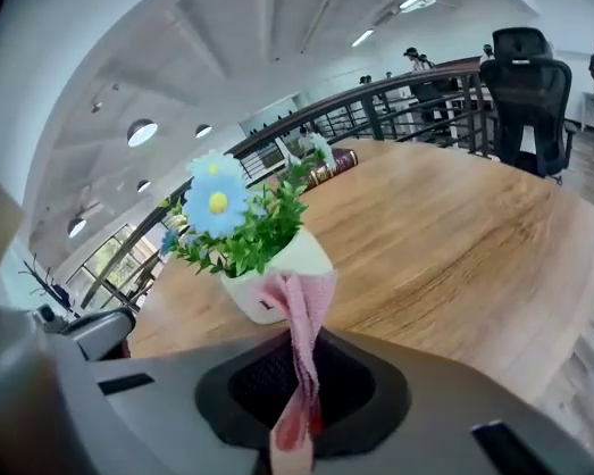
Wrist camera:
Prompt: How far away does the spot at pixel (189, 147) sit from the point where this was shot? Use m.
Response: 4.699 meters or so.

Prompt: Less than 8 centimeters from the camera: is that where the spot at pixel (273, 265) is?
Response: no

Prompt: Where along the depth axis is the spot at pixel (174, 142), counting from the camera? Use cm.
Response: Roughly 431.6 centimeters.

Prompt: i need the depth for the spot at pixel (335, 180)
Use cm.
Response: Around 43.9 centimeters.

